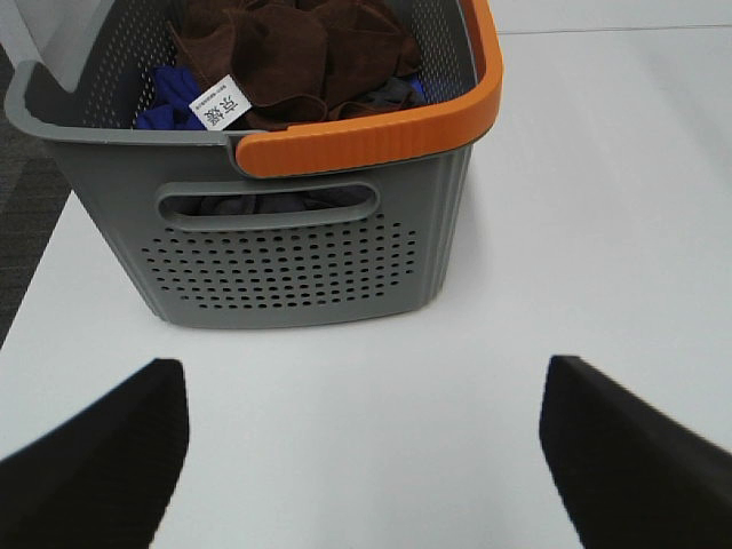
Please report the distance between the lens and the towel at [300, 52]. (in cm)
45.9 centimetres
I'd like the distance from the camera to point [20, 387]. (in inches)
15.6 inches
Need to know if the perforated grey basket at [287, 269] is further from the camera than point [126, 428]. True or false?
true
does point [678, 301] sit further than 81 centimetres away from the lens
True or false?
false
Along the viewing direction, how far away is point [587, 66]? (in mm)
646 millimetres
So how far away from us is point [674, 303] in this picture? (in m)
0.433 metres
